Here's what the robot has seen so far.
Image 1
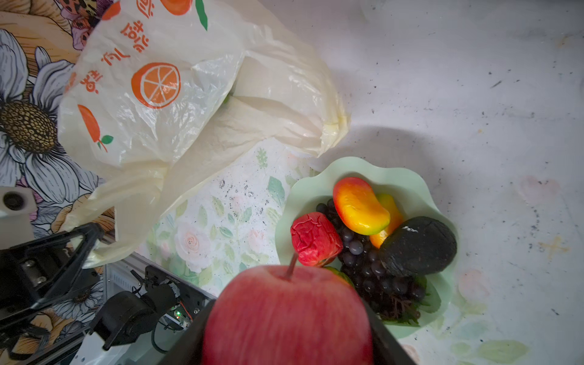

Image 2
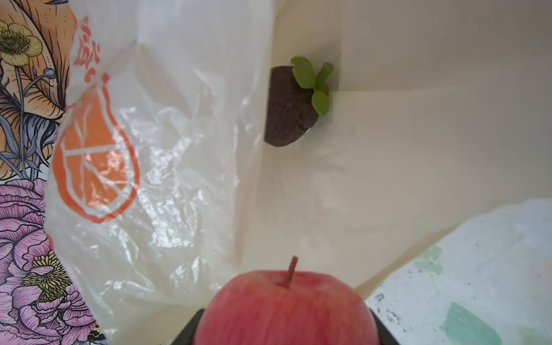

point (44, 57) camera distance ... 40.7 cm.
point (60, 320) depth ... 46.8 cm.
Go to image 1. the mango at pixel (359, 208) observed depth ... 24.1 cm.
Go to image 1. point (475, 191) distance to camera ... 26.0 cm.
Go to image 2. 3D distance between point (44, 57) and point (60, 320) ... 46.4 cm.
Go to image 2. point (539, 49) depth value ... 9.5 cm.
